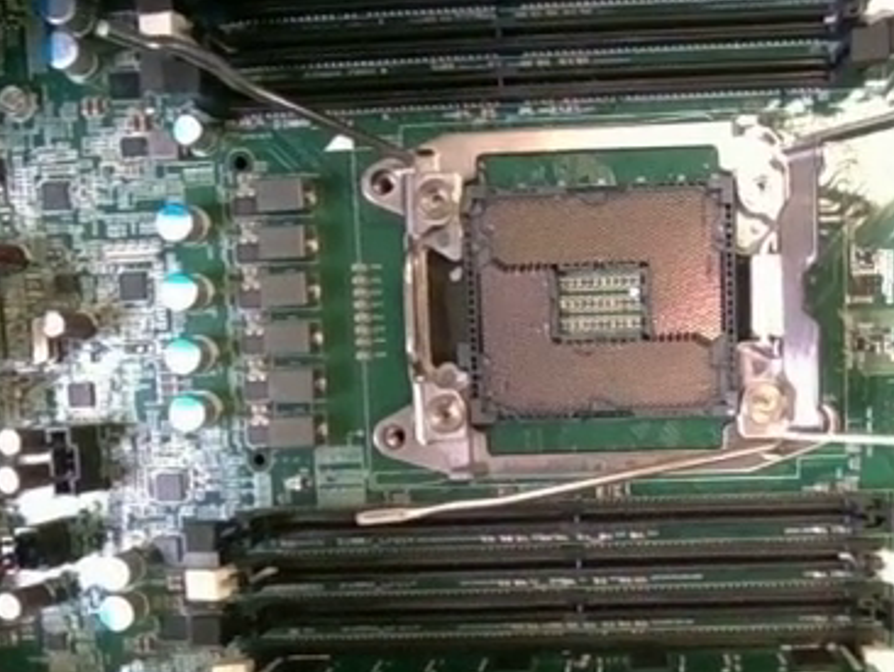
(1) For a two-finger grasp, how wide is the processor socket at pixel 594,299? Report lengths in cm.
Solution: ~6 cm
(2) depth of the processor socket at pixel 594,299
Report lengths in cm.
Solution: ~21 cm
